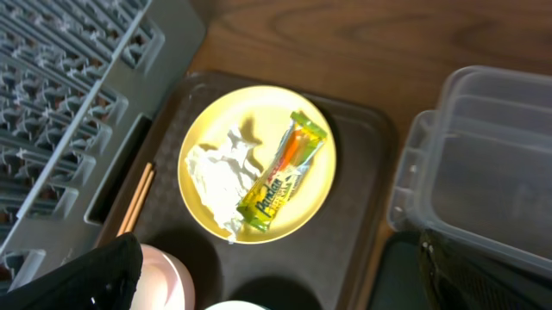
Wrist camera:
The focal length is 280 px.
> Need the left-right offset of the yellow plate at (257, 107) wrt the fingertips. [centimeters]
Close to 2.2 centimeters left.
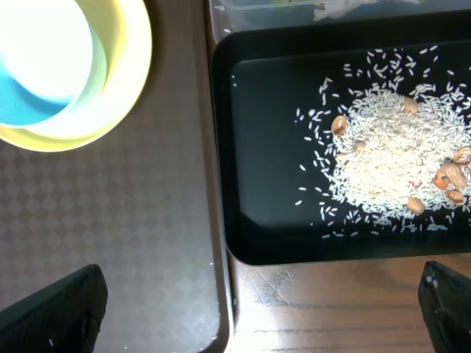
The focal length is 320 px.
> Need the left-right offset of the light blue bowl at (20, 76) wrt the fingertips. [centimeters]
Close to 22.4 centimeters left.
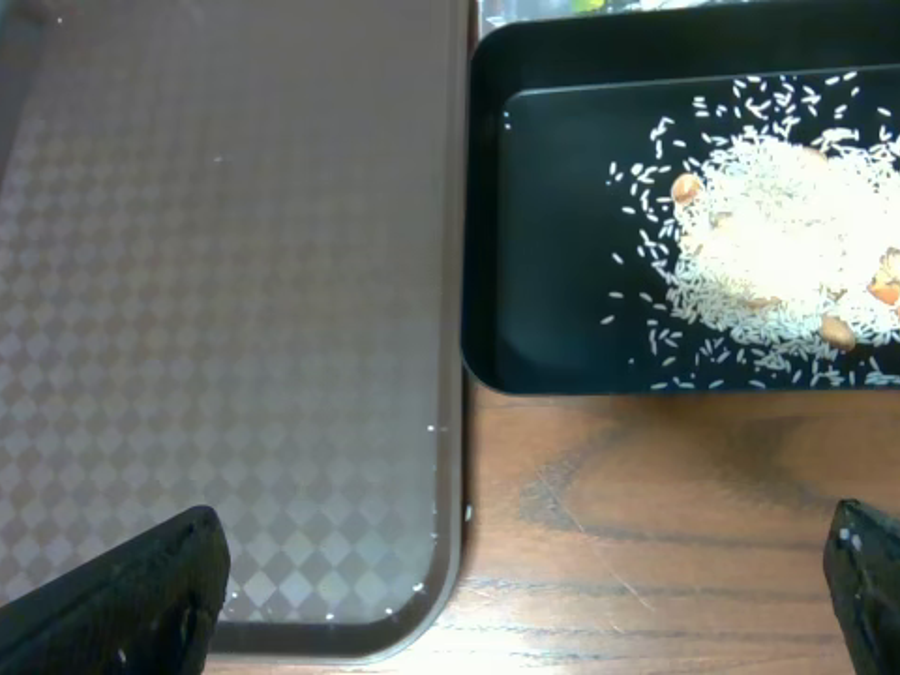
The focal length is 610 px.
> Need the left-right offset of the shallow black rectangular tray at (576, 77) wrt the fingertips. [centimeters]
Close to 3.2 centimeters right.
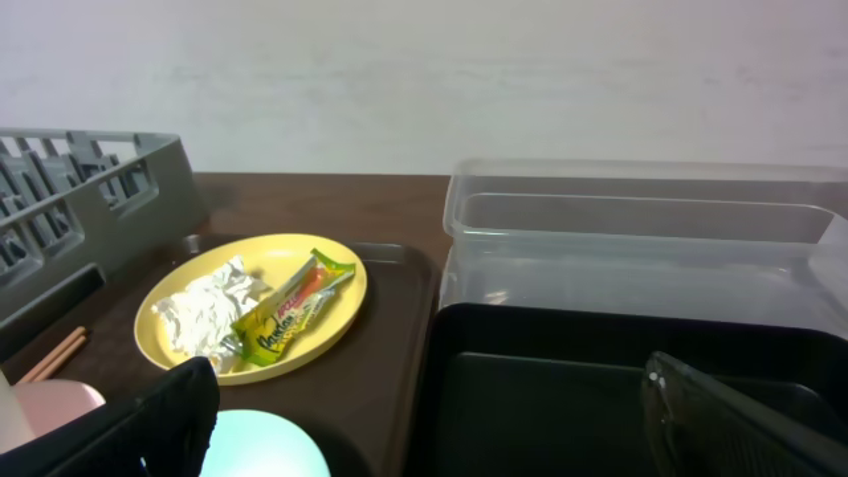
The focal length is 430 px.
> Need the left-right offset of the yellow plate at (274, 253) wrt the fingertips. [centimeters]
Close to 14.8 centimeters left.
